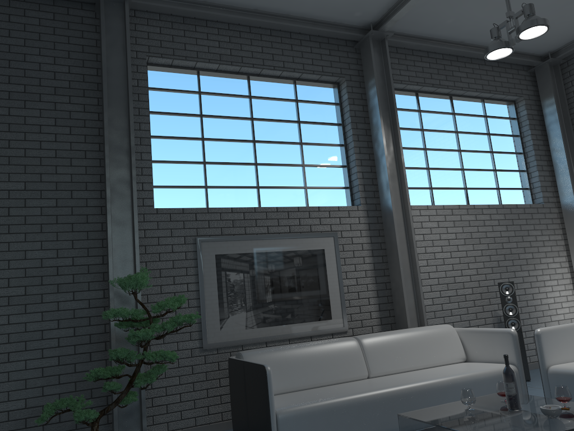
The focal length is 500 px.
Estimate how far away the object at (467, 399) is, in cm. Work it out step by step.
Endpoints: (468, 388), (468, 409)
Real span ~ 12.9 cm
Span in the image = 409 - 388 = 21 px
Depth = focal length * real span / span in the image = 500 * 12.9 / 21 = 307.1 cm
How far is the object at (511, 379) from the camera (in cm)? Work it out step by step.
Endpoints: (505, 354), (514, 411)
Real span ~ 34.4 cm
Span in the image = sqrt((514 - 505)**2 + (411 - 354)**2) = 58 px
Depth = focal length * real span / span in the image = 500 * 34.4 / 58 = 296.6 cm
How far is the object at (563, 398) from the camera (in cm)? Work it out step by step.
Endpoints: (563, 385), (563, 409)
Real span ~ 13.7 cm
Span in the image = 409 - 385 = 24 px
Depth = focal length * real span / span in the image = 500 * 13.7 / 24 = 285.4 cm
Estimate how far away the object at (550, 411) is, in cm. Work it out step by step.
Endpoints: (540, 410), (562, 410)
Real span ~ 11.8 cm
Span in the image = 562 - 540 = 22 px
Depth = focal length * real span / span in the image = 500 * 11.8 / 22 = 268.2 cm
